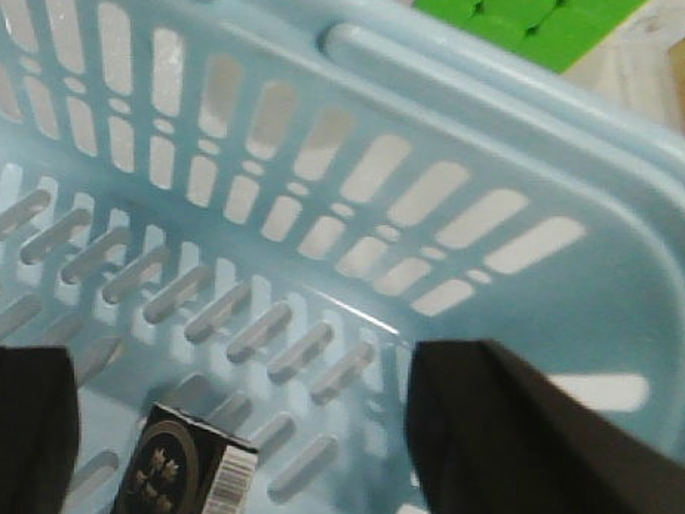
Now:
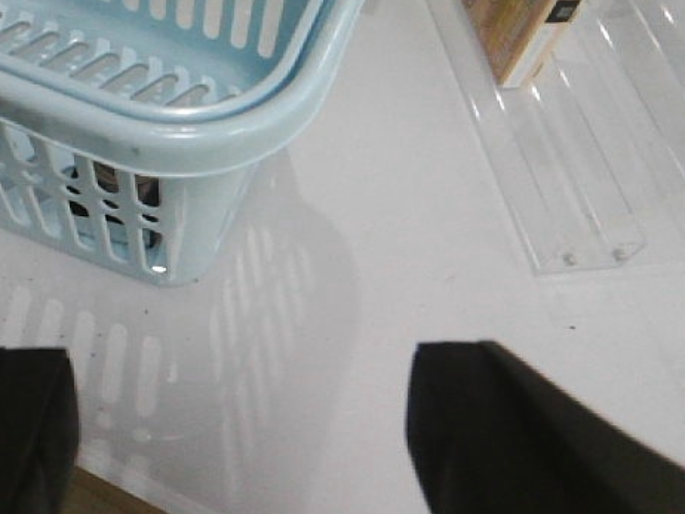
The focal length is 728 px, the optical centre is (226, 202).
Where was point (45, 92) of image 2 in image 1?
out of view
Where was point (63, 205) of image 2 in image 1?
out of view
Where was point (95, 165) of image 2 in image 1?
out of view
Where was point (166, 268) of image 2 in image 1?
out of view
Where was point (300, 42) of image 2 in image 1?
out of view
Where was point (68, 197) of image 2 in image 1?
out of view
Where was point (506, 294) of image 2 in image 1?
out of view
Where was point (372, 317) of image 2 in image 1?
out of view
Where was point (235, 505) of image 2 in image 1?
out of view
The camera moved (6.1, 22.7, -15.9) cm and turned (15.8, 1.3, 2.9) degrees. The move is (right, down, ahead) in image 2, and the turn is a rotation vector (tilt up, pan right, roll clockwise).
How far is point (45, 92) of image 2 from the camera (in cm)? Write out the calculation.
In image 1: out of view, so can't triangulate
Depth by eye ≈ 24.0 cm
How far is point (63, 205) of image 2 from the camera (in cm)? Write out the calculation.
In image 1: out of view, so can't triangulate
Depth by eye ≈ 34.8 cm
